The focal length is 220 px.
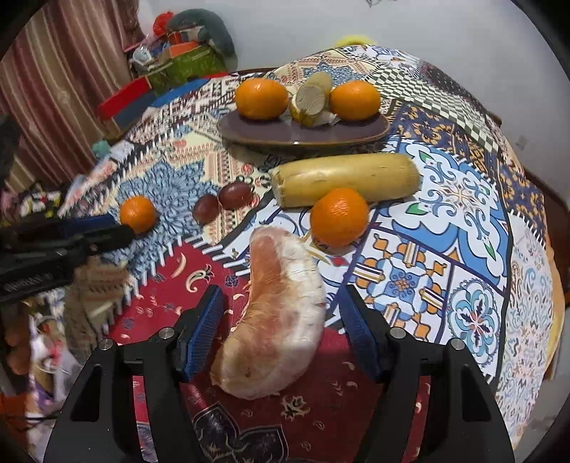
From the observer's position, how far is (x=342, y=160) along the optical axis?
0.143 m

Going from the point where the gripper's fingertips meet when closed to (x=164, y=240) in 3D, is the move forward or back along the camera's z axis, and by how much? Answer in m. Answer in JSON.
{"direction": "forward", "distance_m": 0.028}

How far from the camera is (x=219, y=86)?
31.9 cm

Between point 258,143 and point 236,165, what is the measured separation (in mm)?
42

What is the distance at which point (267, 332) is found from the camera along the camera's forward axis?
95 millimetres

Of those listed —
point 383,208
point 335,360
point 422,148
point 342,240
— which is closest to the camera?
point 335,360

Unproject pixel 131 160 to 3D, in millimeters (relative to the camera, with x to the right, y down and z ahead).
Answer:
(-178, -92, 212)

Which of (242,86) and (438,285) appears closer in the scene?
(438,285)

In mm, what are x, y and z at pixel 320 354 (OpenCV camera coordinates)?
(21, 59, 98)

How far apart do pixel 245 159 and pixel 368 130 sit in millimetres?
129

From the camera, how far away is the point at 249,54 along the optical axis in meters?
1.173

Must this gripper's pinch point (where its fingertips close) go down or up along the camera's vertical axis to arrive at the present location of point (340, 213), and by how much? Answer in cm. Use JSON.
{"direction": "up", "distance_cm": 4.9}

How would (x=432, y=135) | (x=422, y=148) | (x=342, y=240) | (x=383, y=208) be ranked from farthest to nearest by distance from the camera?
1. (x=432, y=135)
2. (x=422, y=148)
3. (x=383, y=208)
4. (x=342, y=240)

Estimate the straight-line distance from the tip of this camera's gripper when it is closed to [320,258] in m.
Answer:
0.034

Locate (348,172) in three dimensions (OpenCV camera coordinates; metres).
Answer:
(0.047, -0.042, 0.137)

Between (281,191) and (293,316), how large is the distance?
85 mm

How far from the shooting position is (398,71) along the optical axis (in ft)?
1.049

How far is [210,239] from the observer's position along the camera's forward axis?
15.4 centimetres

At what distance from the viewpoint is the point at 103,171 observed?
0.978 ft

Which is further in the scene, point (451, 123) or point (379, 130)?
point (451, 123)

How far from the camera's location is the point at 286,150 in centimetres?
18.6

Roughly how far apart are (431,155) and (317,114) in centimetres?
12.4

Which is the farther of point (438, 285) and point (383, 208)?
point (383, 208)

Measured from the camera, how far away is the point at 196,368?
2.65 inches

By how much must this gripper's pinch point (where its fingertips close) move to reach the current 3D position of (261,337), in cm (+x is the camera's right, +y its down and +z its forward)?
(-0.9, 1.1, -3.5)

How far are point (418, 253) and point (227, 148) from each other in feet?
0.654

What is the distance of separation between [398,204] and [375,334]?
10.9 centimetres
